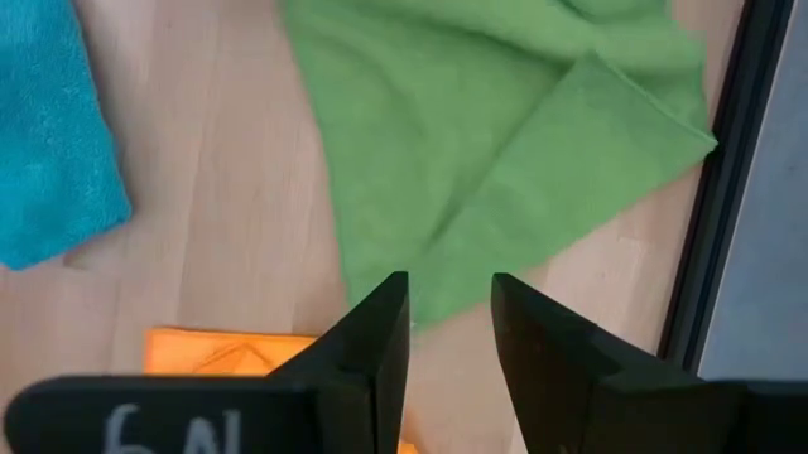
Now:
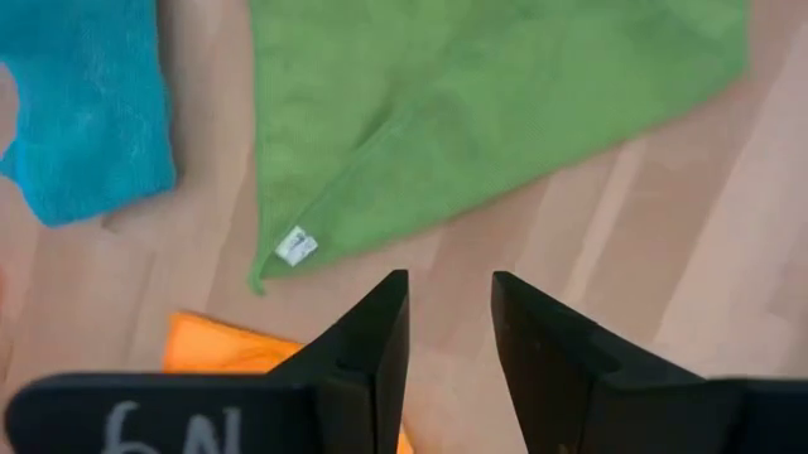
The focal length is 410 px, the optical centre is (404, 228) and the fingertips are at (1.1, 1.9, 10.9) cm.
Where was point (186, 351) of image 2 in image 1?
[164, 361]
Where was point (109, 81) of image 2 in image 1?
[55, 132]
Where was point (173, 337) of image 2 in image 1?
[150, 350]
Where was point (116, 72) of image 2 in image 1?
[61, 123]
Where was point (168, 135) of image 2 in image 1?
[118, 172]
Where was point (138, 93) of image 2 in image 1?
[85, 139]
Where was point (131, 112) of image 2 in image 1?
[81, 157]
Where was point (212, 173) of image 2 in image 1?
[164, 201]
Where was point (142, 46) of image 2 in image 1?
[82, 97]
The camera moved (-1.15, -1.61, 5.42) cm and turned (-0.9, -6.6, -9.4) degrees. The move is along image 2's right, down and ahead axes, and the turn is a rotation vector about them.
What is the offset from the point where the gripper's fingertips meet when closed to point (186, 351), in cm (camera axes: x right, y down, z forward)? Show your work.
In image 1: (164, 361)
Lens distortion: small
Corrected for the turn = (164, 361) rotated by (0.9, 6.6, 9.4) degrees = (208, 312)
Disparity in y = 312 - 351 = -39 px
Pixels from centre = 312 - 228 = 84 px
Depth = (focal length * move down - pixels from centre * move ahead) / disparity = (410 * (-1.61) - 84 * 5.42) / (-39) = (-660.1 - 455.28) / (-39) = -1115.38 / (-39) = 28.6 cm
Right of the camera ≈ -15.4 cm
Down from the camera ≈ 8.7 cm
From the fingertips = (right, down, depth) - fingertips = (-15.4, 8.7, 28.6) - (1.1, 1.9, 10.9) = (-16.5, 6.8, 17.7) cm
Would the fingertips close on that exact spot? no
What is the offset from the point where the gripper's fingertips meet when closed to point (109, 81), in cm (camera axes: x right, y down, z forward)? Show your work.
In image 1: (55, 132)
Lens distortion: small
Corrected for the turn = (55, 132) rotated by (0.9, 6.6, 9.4) degrees = (147, 86)
Disparity in x = 147 - 109 = 38 px
Pixels from centre = 147 - 404 = -257 px
Depth = (focal length * move right - pixels from centre * move ahead) / disparity = (410 * (-1.15) - (-257) * 5.42) / 38 = (-471.5 - (-1392.94)) / 38 = 921.44 / 38 = 24.2 cm
Right of the camera ≈ -17.7 cm
Down from the camera ≈ -8.8 cm
From the fingertips = (right, down, depth) - fingertips = (-17.7, -8.8, 24.2) - (1.1, 1.9, 10.9) = (-18.8, -10.7, 13.3) cm
Would the fingertips close on that exact spot? no
